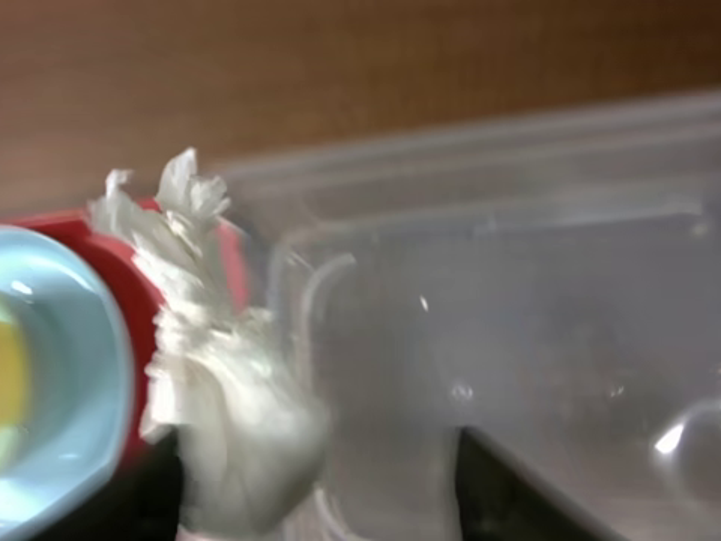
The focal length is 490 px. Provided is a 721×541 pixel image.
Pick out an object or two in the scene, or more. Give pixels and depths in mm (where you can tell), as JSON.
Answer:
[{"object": "clear tub", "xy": [564, 271]}, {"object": "plate", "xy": [68, 374], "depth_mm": 260}]

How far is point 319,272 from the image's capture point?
26.0 cm

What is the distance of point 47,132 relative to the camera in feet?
0.980

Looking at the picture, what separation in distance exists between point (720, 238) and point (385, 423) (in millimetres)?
183

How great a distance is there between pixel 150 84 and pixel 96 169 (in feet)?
0.206

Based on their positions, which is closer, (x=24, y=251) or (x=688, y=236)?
(x=688, y=236)

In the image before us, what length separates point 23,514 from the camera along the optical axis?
0.254 metres

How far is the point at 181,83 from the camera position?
29.3 cm

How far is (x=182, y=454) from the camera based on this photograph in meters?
0.090

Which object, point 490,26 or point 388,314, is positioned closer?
point 388,314

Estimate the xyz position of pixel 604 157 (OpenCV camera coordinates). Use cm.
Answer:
(12.1, -5.7, 25.4)

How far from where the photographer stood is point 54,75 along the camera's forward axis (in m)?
0.305

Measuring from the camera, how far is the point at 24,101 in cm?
30.4

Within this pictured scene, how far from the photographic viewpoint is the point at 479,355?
249mm

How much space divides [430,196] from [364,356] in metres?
0.090

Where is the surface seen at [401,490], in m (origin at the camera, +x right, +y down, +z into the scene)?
(0.020, 0.109, 0.243)

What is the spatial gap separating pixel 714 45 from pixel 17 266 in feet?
1.315

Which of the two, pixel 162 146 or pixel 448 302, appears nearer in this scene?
pixel 448 302
